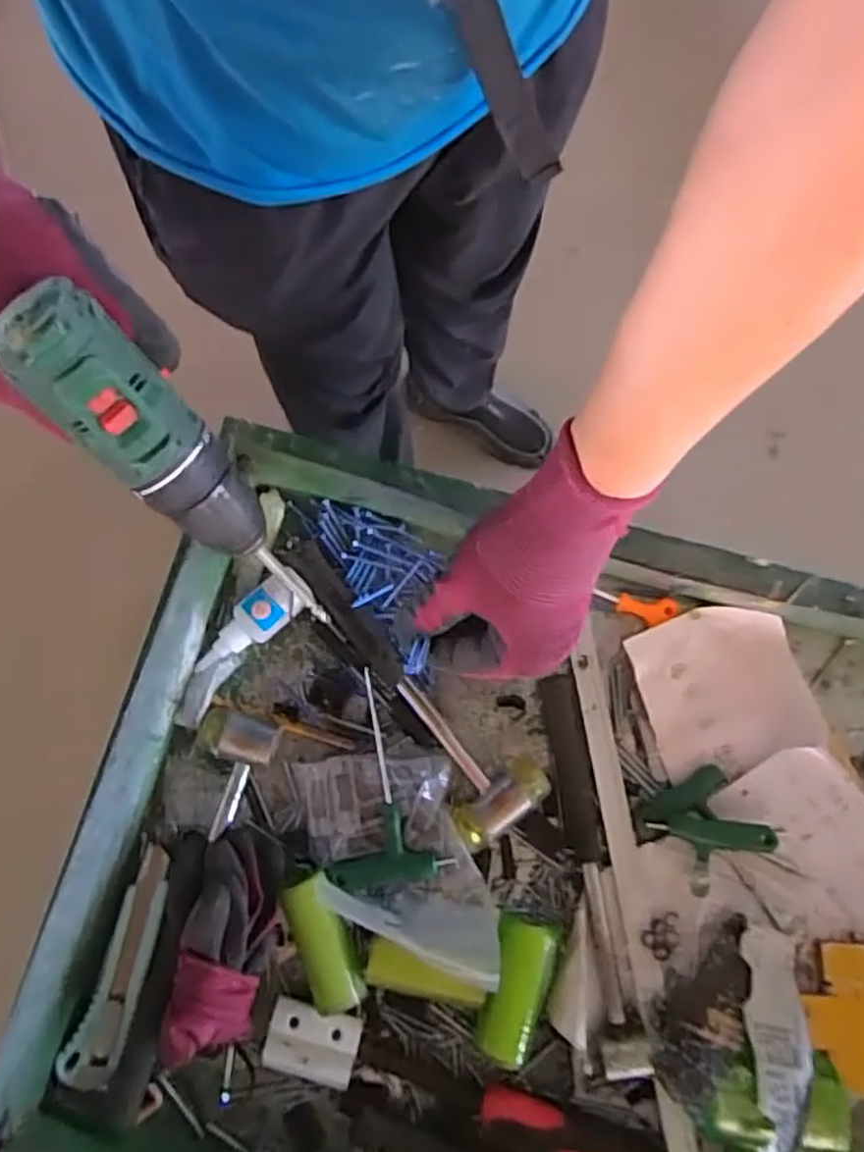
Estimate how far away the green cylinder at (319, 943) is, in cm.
52.8
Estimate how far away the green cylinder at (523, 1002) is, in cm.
52.2
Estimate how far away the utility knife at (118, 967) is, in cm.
53.1
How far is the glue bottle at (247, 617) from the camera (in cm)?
58.0
